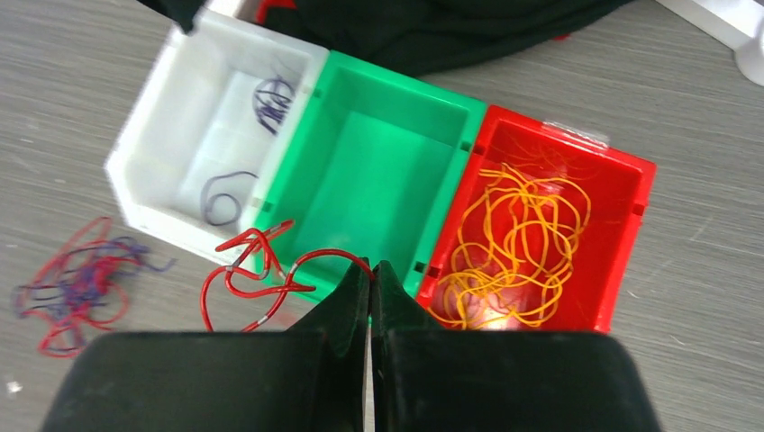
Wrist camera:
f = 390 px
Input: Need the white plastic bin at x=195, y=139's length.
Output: 7.3 in.
